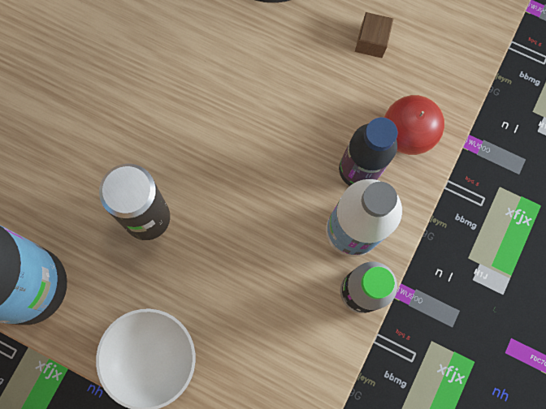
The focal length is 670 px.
Query: Tell me the distance between the camera and the bottle @ (x=369, y=287). Answer in centimetres. Tell me briefly.
Result: Close to 64.3 centimetres.
Query: Tell which is farther away: the point at (x=115, y=99) or the point at (x=517, y=260). Answer in a sentence.
Result: I think the point at (x=517, y=260).
Query: Depth to the bowl @ (x=145, y=359), please. Answer in centimetres. Tell me briefly.
Result: Estimated at 71.1 centimetres.
Query: Any idea how far the bottle @ (x=369, y=287) is from the bowl @ (x=145, y=359)? Answer in centimetres. Answer in a sentence.
Result: It comes to 25.4 centimetres.
Query: How far is the point at (x=242, y=244) to the point at (x=5, y=221)? Answer in centimetres. Answer in a sentence.
Result: They're about 27.0 centimetres apart.
Query: How far off is the point at (x=128, y=385) from whoever took this picture? Answer in centimetres. Answer in a sentence.
Result: The point at (x=128, y=385) sits about 70.1 centimetres away.
Query: camera to the point at (x=361, y=304) distance pls
Answer in centimetres. Answer in a sentence.
Result: The depth is 66.8 centimetres.
